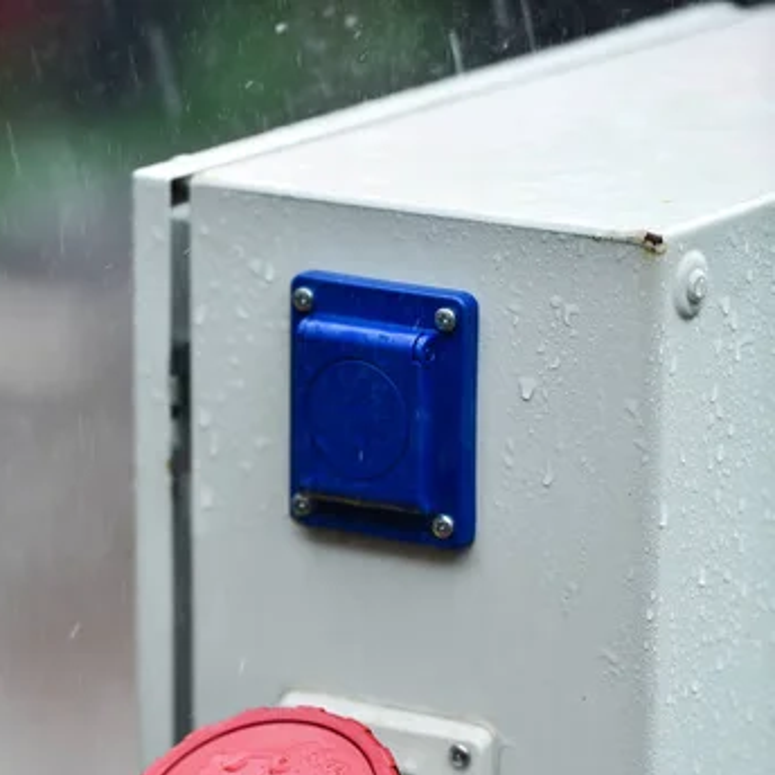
how about point column 726, row 751, is it farther than 160 centimeters from the camera
A: Yes
B: No
=> B: No
Let me know the depth of the blue plastic cover.
A: 99.9 centimeters
B: 53.7 centimeters
C: 28.9 centimeters
=> A: 99.9 centimeters
How far is point column 379, row 638 from me, looking through this camera?
A: 213.6 centimeters
B: 103.5 centimeters
C: 50.2 centimeters
=> B: 103.5 centimeters
Distance of the blue plastic cover at column 384, row 411 relative to point column 379, row 638?
A: 10.9 centimeters
B: 6.8 centimeters
=> B: 6.8 centimeters
How far do you reckon point column 334, row 480 is from point column 726, row 751?
A: 24.2 centimeters
B: 12.9 centimeters
C: 85.1 centimeters
D: 45.4 centimeters
=> B: 12.9 centimeters
In this picture, how far from the camera is point column 490, row 726?
A: 181.4 centimeters
B: 102.2 centimeters
=> B: 102.2 centimeters
